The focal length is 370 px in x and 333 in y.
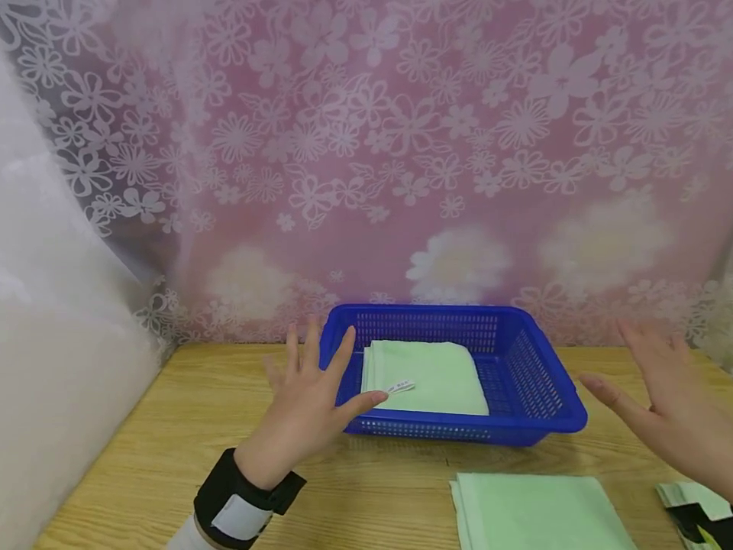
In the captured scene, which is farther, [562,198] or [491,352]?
[491,352]

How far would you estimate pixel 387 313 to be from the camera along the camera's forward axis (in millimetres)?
701

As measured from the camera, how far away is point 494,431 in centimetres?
50.2

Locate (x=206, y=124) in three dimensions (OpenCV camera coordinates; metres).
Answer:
(-0.209, -0.217, 0.460)

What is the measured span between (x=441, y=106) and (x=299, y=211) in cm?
25.7

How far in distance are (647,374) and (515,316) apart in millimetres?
315

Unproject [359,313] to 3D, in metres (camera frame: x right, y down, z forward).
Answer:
(-0.014, 0.081, 0.698)

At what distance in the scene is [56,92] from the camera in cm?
41.8

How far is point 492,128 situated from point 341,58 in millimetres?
224

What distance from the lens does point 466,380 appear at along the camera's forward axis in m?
0.603

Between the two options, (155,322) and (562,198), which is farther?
(155,322)

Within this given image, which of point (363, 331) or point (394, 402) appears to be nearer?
point (394, 402)

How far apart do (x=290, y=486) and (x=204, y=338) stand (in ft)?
1.599

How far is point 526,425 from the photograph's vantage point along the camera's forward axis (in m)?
0.475

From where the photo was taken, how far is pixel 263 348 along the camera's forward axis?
0.746 m

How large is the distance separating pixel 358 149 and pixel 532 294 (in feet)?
1.328

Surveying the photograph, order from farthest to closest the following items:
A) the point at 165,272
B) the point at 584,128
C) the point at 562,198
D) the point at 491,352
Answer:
the point at 491,352, the point at 165,272, the point at 562,198, the point at 584,128

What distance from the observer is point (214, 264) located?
0.656 metres

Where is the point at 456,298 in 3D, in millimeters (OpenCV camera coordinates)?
(163, 48, 695)

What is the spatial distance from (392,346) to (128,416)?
47.3 centimetres

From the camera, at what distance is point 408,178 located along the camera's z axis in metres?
0.552

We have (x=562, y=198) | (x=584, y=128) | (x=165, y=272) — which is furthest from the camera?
(x=165, y=272)

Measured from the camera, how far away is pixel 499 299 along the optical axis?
690 mm
